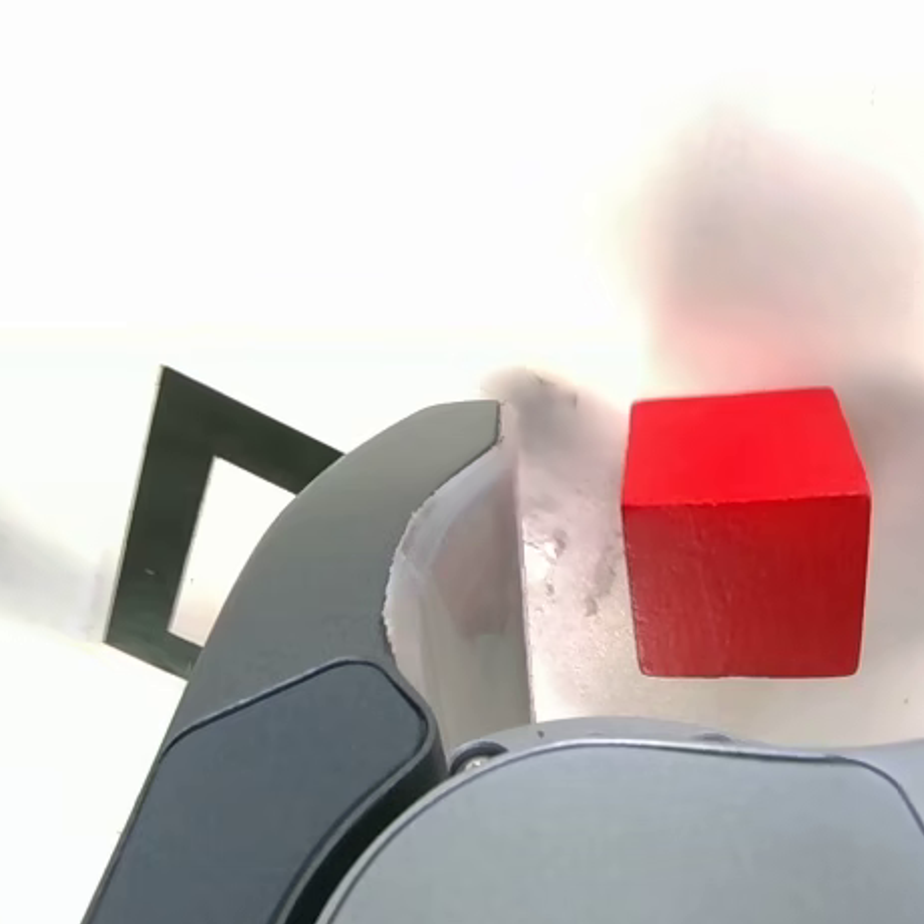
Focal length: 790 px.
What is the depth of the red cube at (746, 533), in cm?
11.9
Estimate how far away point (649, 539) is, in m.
0.124
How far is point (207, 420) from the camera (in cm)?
18.8
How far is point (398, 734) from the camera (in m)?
0.067
